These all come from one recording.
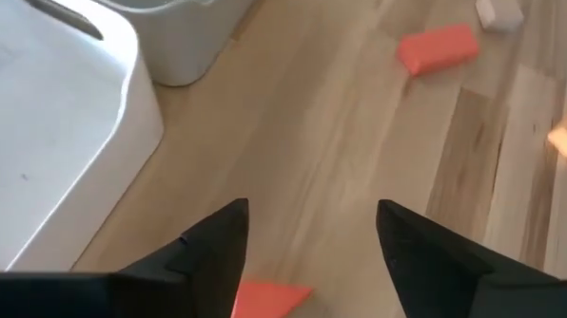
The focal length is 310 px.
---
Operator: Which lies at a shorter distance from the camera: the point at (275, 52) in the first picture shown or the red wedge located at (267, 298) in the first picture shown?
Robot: the red wedge located at (267, 298) in the first picture shown
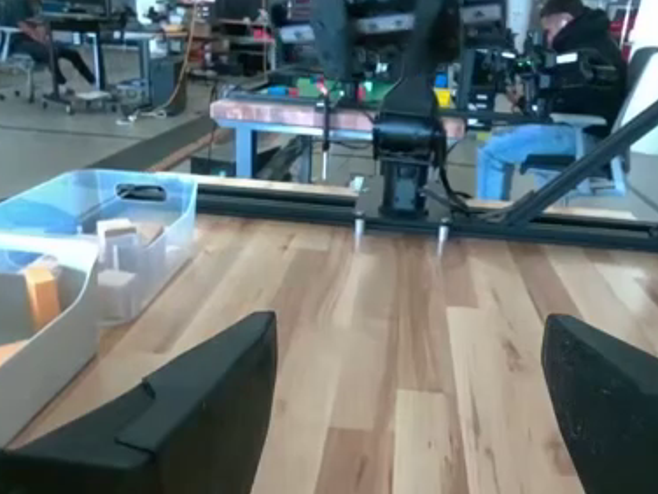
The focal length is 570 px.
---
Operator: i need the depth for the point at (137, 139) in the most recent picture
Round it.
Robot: 446cm
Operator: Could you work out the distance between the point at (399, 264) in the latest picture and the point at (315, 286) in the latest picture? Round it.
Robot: 11cm
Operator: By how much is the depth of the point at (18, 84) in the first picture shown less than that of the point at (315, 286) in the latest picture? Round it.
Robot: 35cm
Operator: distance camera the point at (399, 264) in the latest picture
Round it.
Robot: 62cm
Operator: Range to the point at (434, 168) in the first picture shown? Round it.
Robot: 22cm
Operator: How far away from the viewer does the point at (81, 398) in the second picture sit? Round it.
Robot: 39cm
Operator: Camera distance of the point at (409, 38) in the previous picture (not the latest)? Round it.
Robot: 24cm
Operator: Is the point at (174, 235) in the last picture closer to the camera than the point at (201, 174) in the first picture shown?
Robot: nope
